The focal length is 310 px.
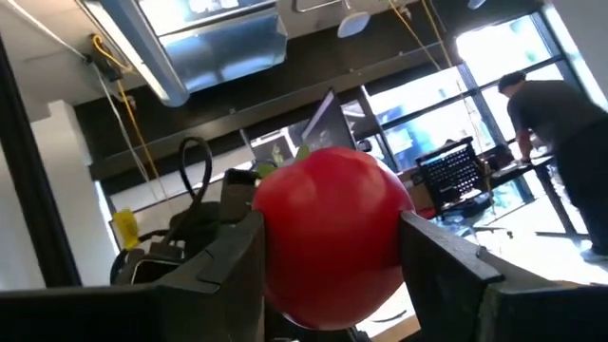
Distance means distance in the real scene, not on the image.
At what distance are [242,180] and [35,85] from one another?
3731 mm

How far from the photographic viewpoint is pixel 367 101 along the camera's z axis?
157.94 inches

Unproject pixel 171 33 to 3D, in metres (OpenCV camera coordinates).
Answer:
(-1.043, -1.051, 2.327)

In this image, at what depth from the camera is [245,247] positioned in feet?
0.249

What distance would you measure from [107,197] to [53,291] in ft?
12.912

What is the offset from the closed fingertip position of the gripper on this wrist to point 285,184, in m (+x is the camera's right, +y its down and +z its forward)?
(-0.019, -0.014, 0.000)

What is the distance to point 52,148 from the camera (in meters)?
3.020

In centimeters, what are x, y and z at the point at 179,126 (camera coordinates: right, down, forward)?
(-144.8, -50.6, 343.8)

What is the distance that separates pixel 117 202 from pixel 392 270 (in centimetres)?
386.3

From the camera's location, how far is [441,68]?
4159mm

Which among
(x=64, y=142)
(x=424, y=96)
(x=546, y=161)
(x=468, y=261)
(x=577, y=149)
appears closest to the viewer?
(x=468, y=261)

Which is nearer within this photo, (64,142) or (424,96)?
(64,142)

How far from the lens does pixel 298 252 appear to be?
0.333 ft

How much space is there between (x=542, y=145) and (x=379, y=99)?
6.792 ft

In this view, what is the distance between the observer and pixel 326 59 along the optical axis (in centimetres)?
383.1

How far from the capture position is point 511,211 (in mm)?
3959

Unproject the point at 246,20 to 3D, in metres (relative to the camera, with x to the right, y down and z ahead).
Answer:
(-0.511, -1.246, 2.522)

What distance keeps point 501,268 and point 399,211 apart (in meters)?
0.045

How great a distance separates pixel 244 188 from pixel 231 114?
11.399 feet

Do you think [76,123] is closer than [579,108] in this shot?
No

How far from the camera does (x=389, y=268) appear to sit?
0.106 meters

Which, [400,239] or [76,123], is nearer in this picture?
[400,239]

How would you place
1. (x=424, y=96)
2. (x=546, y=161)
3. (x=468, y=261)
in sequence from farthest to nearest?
(x=424, y=96) → (x=546, y=161) → (x=468, y=261)

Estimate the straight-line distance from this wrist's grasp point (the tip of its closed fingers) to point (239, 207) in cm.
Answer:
11.2

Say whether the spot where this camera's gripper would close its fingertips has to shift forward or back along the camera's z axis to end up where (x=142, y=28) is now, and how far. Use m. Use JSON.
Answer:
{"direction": "forward", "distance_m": 1.361}

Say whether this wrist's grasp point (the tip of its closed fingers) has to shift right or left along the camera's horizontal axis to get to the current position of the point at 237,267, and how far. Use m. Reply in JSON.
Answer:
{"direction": "left", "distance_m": 0.026}

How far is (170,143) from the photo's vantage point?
134.02 inches
